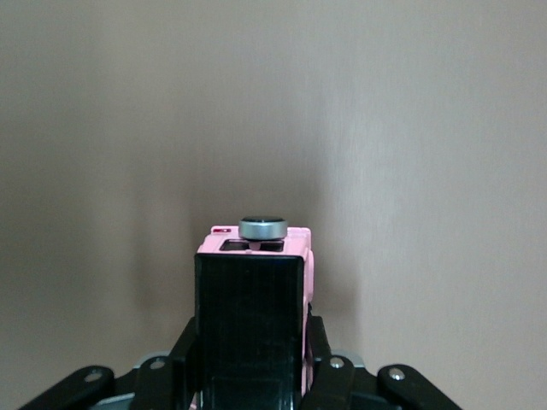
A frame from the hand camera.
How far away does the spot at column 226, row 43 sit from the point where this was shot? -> 172 millimetres
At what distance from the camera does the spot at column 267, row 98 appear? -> 172 millimetres
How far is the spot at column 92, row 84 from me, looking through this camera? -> 177 millimetres
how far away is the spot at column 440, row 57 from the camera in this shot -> 165 millimetres
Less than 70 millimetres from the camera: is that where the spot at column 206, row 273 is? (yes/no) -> No
